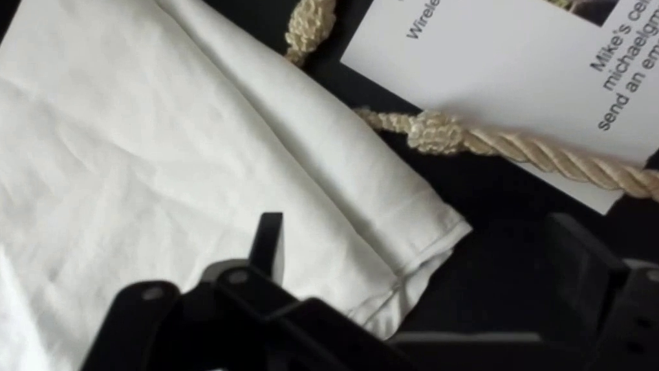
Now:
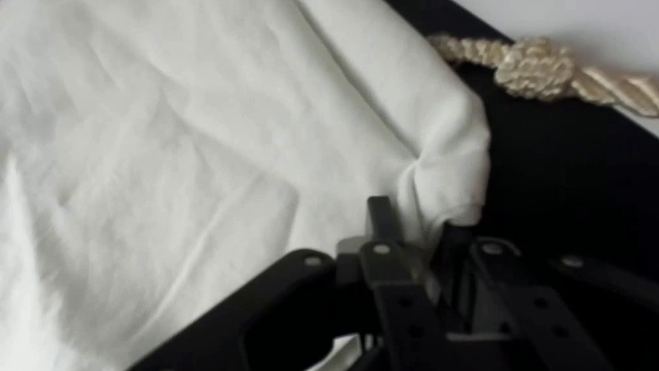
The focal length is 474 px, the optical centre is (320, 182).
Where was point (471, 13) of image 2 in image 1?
[383, 87]
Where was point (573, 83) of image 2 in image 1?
[464, 143]
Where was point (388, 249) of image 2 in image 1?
on the gripper
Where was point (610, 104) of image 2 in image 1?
[494, 155]
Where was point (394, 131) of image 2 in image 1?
[335, 193]
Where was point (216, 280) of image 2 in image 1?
hidden
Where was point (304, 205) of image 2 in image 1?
hidden
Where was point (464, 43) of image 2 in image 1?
[381, 117]
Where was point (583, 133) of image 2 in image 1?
[478, 176]
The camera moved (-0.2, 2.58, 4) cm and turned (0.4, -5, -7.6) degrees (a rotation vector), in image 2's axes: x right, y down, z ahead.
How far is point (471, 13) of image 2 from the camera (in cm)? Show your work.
In image 1: (383, 87)
Lens distortion: small
Corrected for the turn = (383, 87) rotated by (-0.4, 5, 7.6) degrees = (438, 101)
Parallax in y = 101 - 13 = 88 px
Pixels from centre = 101 - 182 = -81 px
Depth = (focal length × move down - pixels from centre × move ahead) / parallax = (474 × 2.58 - (-81) × 4) / 88 = (1222.92 - (-324)) / 88 = 1546.92 / 88 = 17.6 cm
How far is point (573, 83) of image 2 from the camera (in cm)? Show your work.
In image 1: (464, 143)
Lens distortion: small
Corrected for the turn = (464, 143) rotated by (-0.4, 5, 7.6) degrees = (514, 168)
Parallax in y = 168 - 83 = 85 px
Pixels from centre = 168 - 182 = -14 px
Depth = (focal length × move down - pixels from centre × move ahead) / parallax = (474 × 2.58 - (-14) × 4) / 85 = (1222.92 - (-56)) / 85 = 1278.92 / 85 = 15.0 cm
